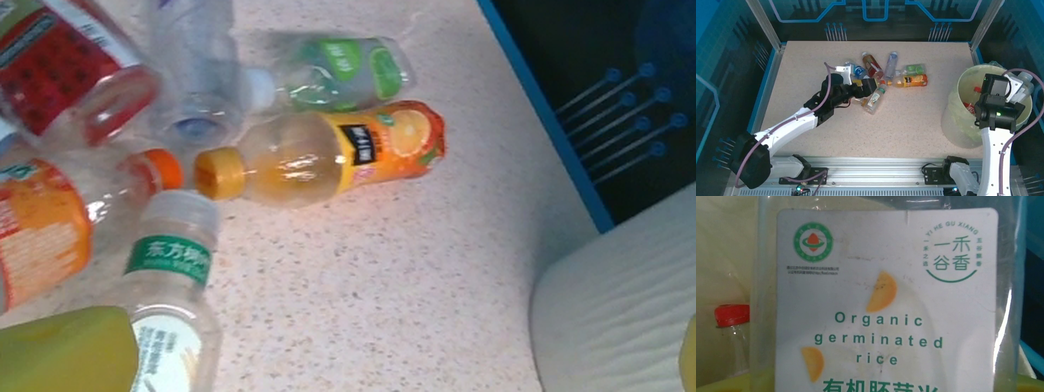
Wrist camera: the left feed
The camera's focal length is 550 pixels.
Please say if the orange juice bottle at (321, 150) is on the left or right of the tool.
left
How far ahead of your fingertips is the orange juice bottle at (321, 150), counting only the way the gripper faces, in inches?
9.6
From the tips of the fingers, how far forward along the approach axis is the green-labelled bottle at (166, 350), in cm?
9.6
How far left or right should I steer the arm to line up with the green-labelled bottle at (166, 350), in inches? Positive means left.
+4.0
